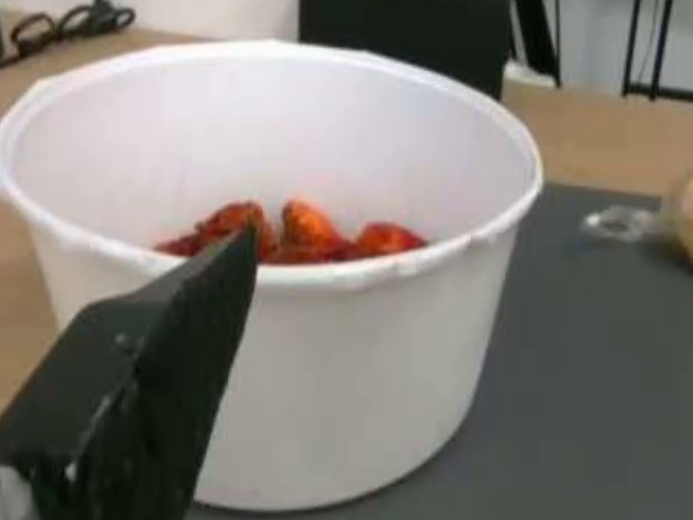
Q1. Depth comparison between the surface at (410, 487) and the surface at (36, 444): which is farther?
A1. Given the surface at (410, 487) and the surface at (36, 444), the farther one from the lens is the surface at (410, 487).

Q2. Is the surface at (124, 364) nearer than 0.14 metres to the camera or not?
A2. Yes.

Q3. Which is the more distant of the surface at (262, 304) and the surface at (575, 155)?
A3. Of the two, the surface at (262, 304) and the surface at (575, 155), the farther is the surface at (575, 155).

Q4. Compute the depth of the surface at (263, 419) in camera coordinates. Measure in m. No need to be exact.
A4. In camera coordinates, the surface at (263, 419) has a depth of 0.26 metres.

Q5. What distance is the surface at (462, 283) from the camera at? Measure in m. No need to be exact.
A5. Judging by eye, the surface at (462, 283) is 0.26 metres from the camera.

Q6. Tell me how far it is between the surface at (410, 487) and the surface at (263, 419). Measure in m. No need to be exact.
A6. Measured in 3D, the distance from the surface at (410, 487) to the surface at (263, 419) is 0.07 metres.

